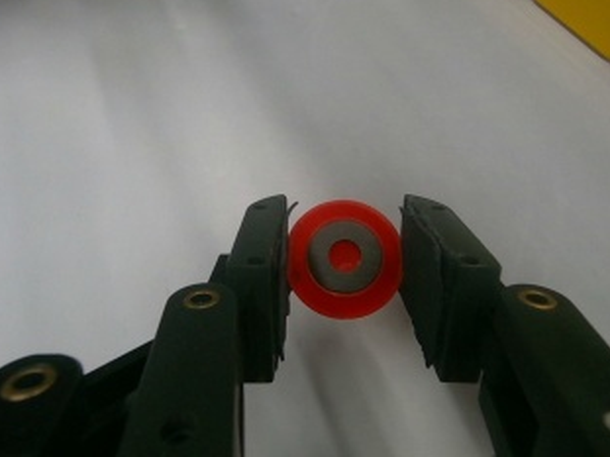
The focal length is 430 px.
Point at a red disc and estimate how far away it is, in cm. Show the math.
Location: (342, 304)
Edges: (345, 201), (345, 318)
Apparent size = 318 − 201 = 117 px
Physical size ≈ 2.4 cm
Distance from the camera = focal length × physical size / apparent size = 430 × 2.4 / 117 = 8.8 cm
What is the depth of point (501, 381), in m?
0.065
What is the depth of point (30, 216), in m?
0.146
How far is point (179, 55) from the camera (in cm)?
18.8
